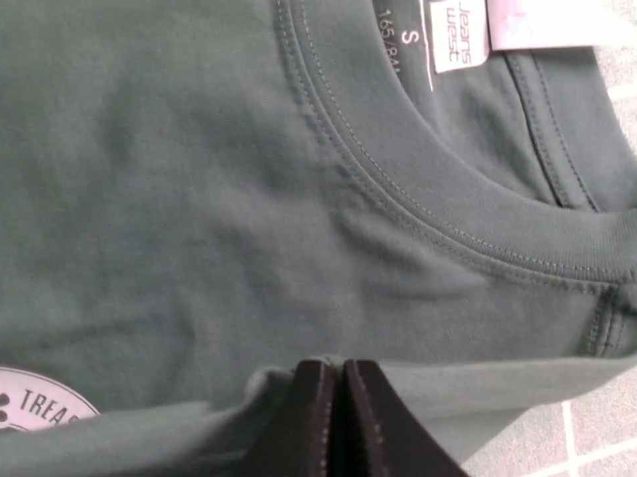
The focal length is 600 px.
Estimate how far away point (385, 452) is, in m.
0.081
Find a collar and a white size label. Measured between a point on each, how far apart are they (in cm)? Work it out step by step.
Collar: at (478, 219), depth: about 18.9 cm
White size label: at (460, 34), depth: about 18.2 cm
Difference in the image plane: about 5.6 cm
Depth difference = 18.9 - 18.2 = 0.7 cm
Distance = sqrt(difference in the image plane^2 + depth difference^2) = sqrt(5.6^2 + 0.7^2) = 5.6 cm
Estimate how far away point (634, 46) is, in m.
0.194
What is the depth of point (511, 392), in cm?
19.0
